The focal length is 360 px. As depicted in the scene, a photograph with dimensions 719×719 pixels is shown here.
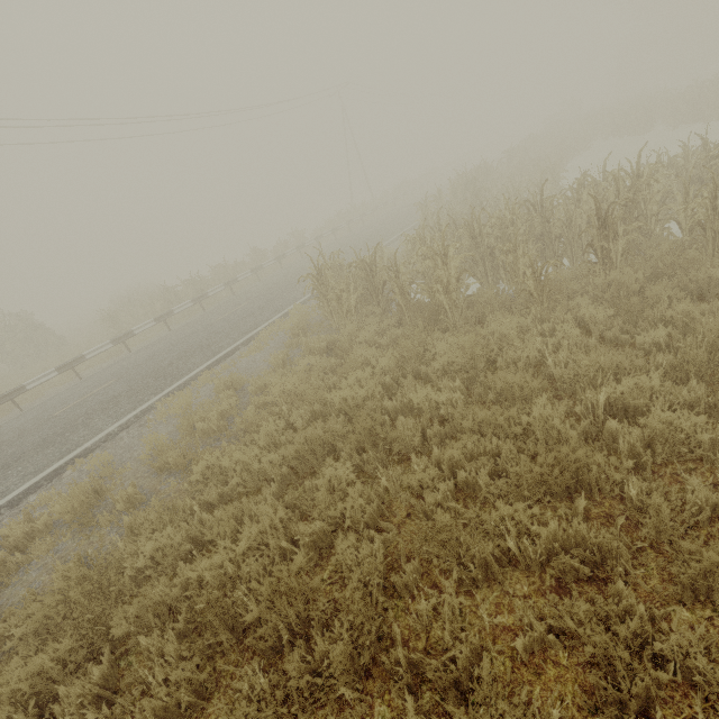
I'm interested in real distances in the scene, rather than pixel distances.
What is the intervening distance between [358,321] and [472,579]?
249 inches

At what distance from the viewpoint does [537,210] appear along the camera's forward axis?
8.26 metres

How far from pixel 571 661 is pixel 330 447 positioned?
3323 millimetres

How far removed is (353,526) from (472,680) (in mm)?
1521

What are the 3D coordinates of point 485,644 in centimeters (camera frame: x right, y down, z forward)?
(89, 200, 253)

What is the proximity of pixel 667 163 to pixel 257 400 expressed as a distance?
1105cm

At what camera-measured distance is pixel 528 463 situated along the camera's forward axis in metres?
3.15

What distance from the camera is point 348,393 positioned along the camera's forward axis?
5258 mm

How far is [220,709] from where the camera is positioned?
283 centimetres

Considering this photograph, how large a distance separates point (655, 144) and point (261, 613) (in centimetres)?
2875

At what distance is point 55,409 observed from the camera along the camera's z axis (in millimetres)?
10570

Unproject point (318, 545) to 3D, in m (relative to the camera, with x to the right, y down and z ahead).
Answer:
(-0.43, 1.96, 3.79)

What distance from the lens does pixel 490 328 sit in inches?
225

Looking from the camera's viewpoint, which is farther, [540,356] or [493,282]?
[493,282]

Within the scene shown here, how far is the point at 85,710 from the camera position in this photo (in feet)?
9.56

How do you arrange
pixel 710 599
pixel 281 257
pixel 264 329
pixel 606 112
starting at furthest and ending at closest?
pixel 606 112 > pixel 281 257 > pixel 264 329 > pixel 710 599

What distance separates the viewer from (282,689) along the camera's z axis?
2.64 metres

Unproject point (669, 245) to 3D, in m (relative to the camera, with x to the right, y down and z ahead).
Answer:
(4.86, -1.79, 5.65)

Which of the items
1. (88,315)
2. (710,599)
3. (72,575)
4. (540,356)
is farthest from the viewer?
(88,315)

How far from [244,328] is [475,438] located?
31.1ft

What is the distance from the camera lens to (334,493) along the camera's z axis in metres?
4.23

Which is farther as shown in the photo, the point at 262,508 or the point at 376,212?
the point at 376,212

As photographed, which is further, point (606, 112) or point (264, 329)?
point (606, 112)
